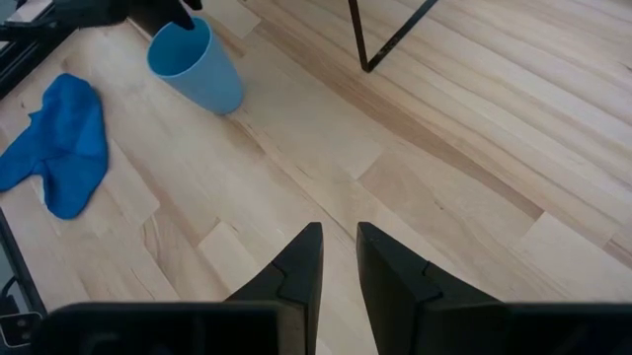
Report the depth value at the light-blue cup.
387 mm
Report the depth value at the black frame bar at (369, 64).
392 mm
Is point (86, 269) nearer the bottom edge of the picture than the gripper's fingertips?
yes
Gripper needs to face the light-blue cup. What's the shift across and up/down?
left by 181 mm, up by 56 mm
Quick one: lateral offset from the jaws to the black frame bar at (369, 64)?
right by 56 mm
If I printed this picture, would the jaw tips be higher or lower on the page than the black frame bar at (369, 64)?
lower
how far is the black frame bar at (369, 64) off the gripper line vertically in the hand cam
up by 50 mm
